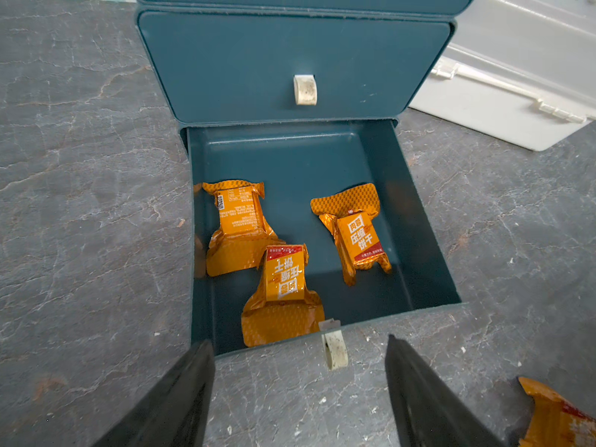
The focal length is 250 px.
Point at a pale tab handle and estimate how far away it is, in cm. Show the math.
Pixel: (305, 86)
Endpoints: (305, 75), (305, 105)
Span in pixels = 105 - 75 = 30 px
Physical span ≈ 2.1 cm
Depth = focal length · physical span / span in pixels = 250 · 2.1 / 30 = 17.5 cm
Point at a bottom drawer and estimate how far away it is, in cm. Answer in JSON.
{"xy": [308, 160], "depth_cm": 28.0}
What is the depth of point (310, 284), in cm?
22.8
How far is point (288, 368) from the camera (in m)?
0.200
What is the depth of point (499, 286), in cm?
25.2
